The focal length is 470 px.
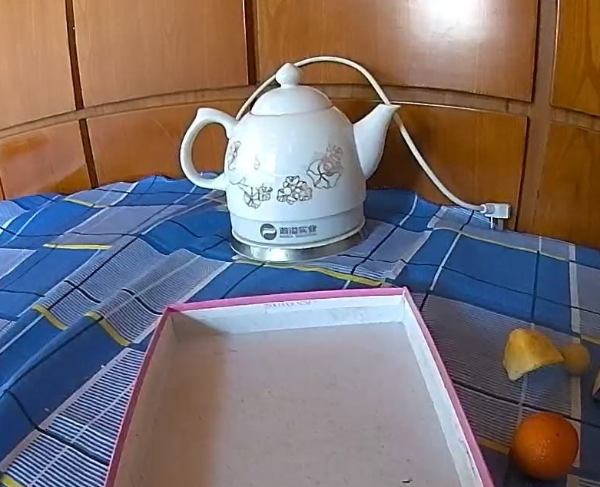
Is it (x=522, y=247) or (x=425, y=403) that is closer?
(x=425, y=403)

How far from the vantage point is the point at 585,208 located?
0.520 m

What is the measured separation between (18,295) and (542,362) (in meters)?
0.542

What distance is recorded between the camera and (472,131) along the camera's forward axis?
556 mm

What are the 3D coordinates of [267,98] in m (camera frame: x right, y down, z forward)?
(-0.035, -0.152, 0.474)

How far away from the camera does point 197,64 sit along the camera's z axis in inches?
26.98

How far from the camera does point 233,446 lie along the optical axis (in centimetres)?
25.3

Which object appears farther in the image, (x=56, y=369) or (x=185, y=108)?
(x=185, y=108)

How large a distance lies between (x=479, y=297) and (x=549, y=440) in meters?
0.199

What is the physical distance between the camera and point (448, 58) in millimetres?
534

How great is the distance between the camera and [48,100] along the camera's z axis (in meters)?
0.841

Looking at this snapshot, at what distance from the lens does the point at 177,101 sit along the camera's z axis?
726mm

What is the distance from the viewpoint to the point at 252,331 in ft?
1.178

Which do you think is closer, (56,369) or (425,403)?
(425,403)

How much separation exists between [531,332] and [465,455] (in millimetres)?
131

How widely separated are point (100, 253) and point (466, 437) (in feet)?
1.426

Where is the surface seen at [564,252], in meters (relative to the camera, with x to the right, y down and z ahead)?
(0.303, -0.005, 0.489)

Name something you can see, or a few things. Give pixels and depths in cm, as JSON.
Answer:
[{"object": "white floral electric kettle", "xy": [294, 185], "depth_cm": 45.3}]
